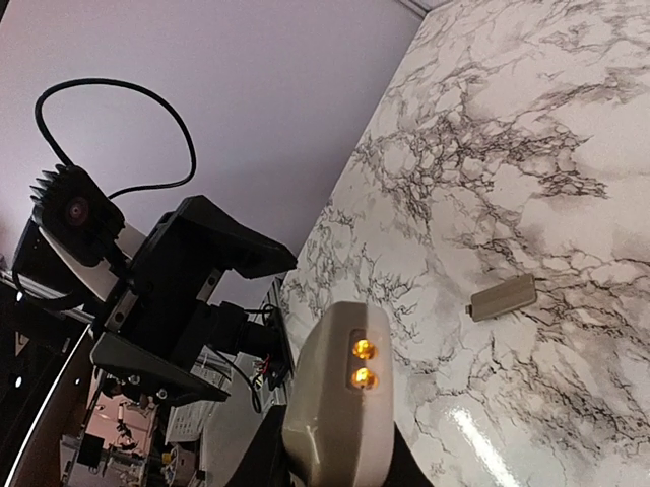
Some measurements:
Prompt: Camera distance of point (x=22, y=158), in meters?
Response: Approximately 0.605 meters.

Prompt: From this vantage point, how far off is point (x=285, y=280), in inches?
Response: The camera is 29.9 inches from point (x=285, y=280).

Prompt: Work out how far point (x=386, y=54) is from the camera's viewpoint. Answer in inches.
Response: Estimated at 27.6 inches.

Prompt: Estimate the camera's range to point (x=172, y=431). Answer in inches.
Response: I'd say 35.8 inches.

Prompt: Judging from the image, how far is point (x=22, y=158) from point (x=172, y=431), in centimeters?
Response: Somewhere around 87.5 centimeters.

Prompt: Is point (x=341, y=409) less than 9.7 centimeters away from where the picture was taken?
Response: Yes.

